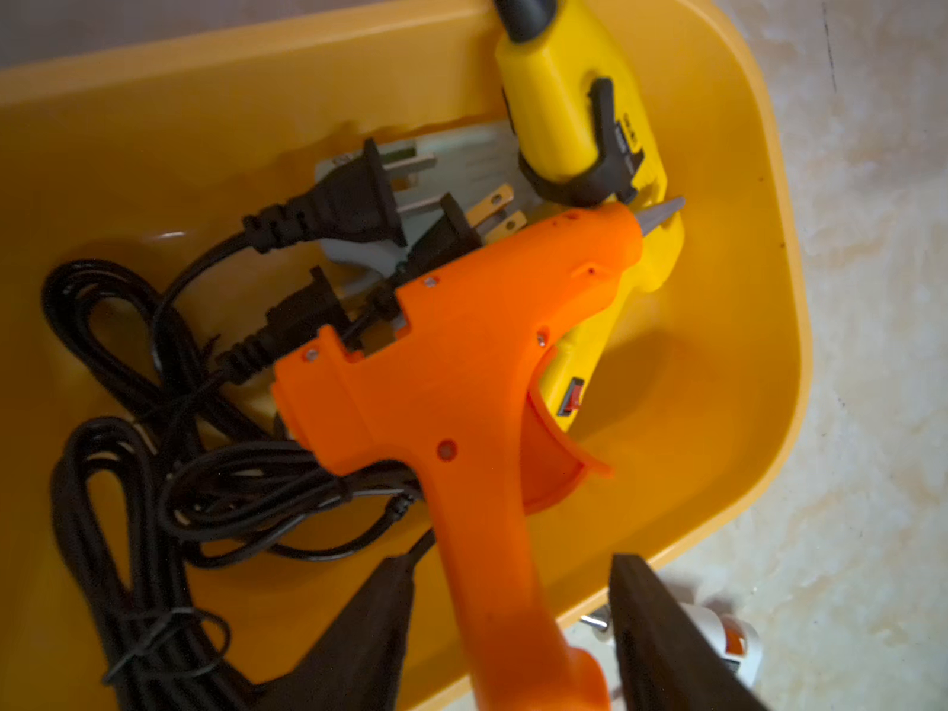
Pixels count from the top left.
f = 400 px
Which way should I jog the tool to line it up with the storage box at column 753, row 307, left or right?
My answer: right.
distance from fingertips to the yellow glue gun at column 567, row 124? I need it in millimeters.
It measures 112 mm.
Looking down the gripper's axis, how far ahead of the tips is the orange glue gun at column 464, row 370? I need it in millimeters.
19 mm from the fingertips.
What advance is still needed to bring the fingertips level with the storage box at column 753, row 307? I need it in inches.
3 in from the fingertips.
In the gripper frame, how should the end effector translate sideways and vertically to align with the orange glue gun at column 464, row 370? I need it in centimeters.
The in-plane displacement from the gripper axis to the orange glue gun at column 464, row 370 amounts to 1 cm left and 4 cm up.
